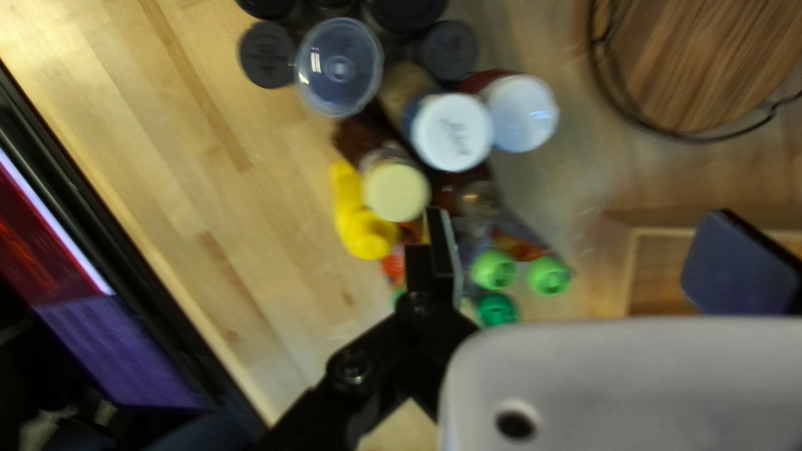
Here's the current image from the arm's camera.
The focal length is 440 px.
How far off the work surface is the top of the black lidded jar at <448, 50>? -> ~4.4 inches
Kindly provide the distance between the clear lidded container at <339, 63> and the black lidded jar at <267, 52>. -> ~2.1 inches
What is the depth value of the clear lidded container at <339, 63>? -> ~11.3 inches
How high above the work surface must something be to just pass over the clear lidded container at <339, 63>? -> ~5.2 inches
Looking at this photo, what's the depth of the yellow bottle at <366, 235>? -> ~12.2 inches
